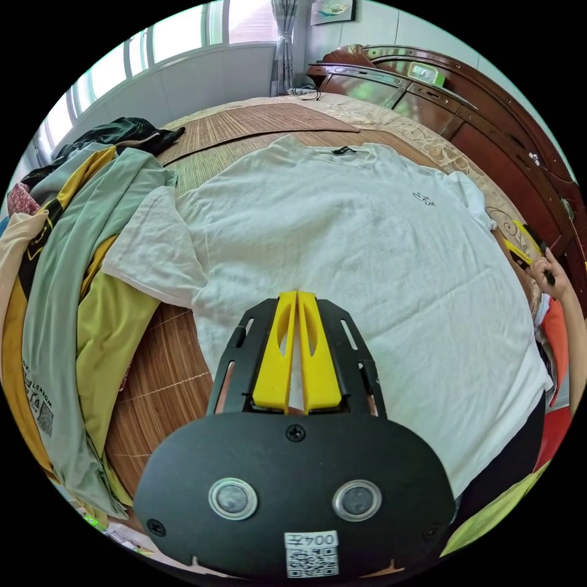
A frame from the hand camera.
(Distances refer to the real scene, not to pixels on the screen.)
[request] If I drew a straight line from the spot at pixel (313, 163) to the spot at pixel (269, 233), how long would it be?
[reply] around 22.6 centimeters
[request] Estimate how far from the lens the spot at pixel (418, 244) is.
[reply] around 23.4 centimeters
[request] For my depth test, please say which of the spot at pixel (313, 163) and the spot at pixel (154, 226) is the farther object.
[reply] the spot at pixel (313, 163)
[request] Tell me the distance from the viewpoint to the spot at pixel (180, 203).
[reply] around 24.9 centimeters
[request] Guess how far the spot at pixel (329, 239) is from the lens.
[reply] around 22.6 centimeters
